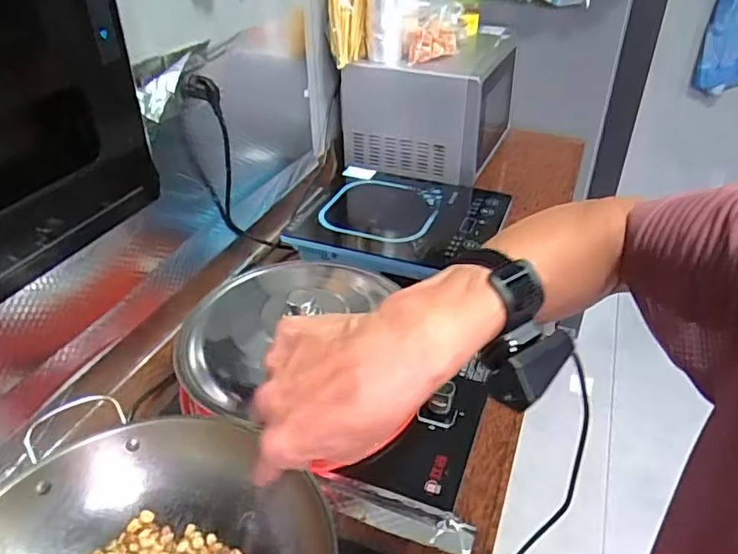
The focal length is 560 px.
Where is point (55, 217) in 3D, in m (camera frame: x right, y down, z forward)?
(-0.474, -0.090, 0.883)

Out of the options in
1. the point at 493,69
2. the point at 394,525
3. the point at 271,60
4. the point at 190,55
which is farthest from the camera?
the point at 493,69

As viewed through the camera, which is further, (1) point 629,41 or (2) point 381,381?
(1) point 629,41

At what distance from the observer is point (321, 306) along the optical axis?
2.675 ft

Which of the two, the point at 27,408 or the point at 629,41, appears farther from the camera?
the point at 629,41

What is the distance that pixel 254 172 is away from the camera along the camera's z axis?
140.0 cm

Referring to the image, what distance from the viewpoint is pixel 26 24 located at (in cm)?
62.9

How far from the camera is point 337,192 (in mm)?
1243

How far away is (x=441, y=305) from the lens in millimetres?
325

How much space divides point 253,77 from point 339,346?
0.991m

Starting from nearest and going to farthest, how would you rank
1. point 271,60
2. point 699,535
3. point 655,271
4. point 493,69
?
1. point 699,535
2. point 655,271
3. point 271,60
4. point 493,69

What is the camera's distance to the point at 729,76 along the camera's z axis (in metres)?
2.160

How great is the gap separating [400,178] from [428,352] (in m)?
1.021

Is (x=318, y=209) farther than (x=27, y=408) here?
Yes

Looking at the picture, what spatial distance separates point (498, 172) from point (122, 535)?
1169 mm

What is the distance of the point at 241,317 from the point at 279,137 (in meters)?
0.572

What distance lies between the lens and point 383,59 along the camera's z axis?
1.243 m

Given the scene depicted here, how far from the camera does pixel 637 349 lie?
1676 mm

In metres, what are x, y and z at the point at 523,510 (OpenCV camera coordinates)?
(0.431, 0.651, 1.546)

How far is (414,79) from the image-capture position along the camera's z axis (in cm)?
126.9

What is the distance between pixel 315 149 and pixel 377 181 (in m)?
0.222

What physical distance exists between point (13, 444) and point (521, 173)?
4.166ft

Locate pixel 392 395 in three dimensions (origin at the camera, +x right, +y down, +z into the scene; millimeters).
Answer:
(13, 65, 305)
